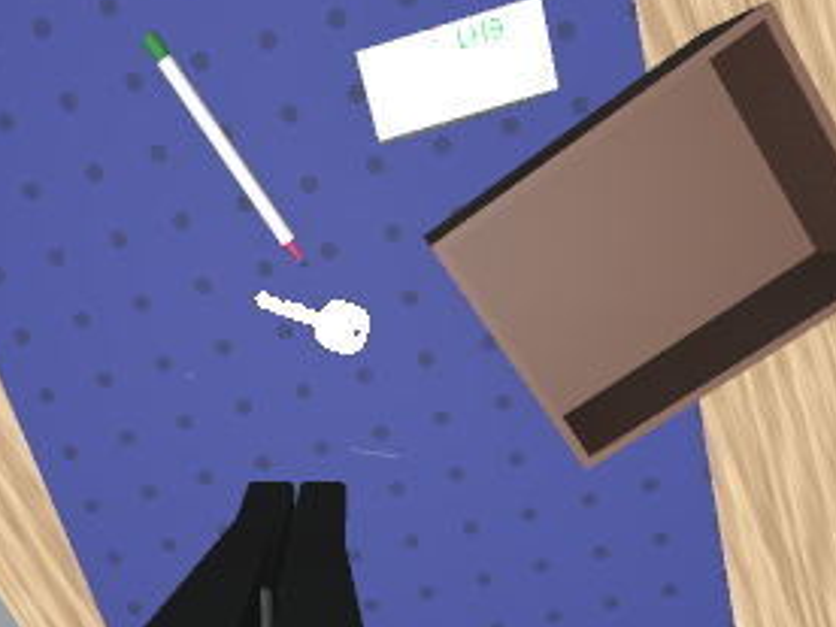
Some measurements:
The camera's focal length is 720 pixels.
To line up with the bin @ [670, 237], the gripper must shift right.
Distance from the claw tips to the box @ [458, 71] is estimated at 22.4cm.
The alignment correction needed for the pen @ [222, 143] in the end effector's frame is 5.3cm left and 6.7cm up.
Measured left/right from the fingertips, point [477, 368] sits 6.9cm right.
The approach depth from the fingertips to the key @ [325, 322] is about 24.2cm.
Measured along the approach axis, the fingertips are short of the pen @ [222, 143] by 24.1cm.
